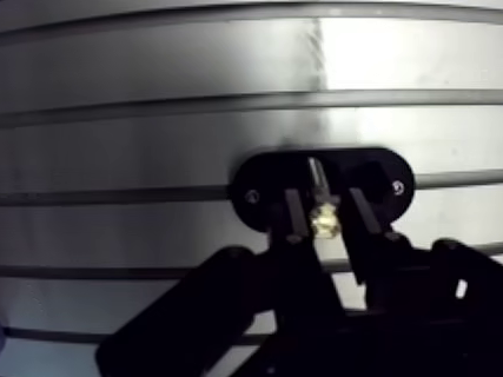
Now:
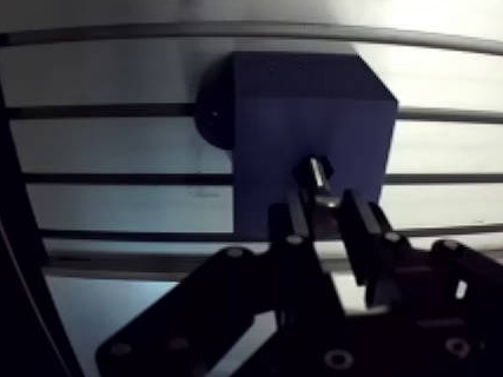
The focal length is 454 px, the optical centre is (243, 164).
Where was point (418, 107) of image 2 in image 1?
[35, 328]
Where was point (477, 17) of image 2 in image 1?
[49, 246]
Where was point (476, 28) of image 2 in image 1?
[51, 258]
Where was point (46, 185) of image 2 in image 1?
out of view
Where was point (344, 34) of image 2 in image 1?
out of view
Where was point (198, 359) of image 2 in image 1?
on the gripper
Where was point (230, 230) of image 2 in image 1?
out of view
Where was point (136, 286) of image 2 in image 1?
out of view
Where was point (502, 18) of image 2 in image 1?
[75, 244]
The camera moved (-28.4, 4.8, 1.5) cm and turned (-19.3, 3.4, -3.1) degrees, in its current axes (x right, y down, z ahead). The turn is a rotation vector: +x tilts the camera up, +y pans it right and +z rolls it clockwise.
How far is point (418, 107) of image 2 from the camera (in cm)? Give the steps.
Match in image 1: (35, 328)
Lens distortion: too large to triangulate
Depth by eye ≈ 28.1 cm
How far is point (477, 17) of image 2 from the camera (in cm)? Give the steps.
Match in image 1: (49, 246)
Lens distortion: too large to triangulate
Depth by eye ≈ 24.3 cm
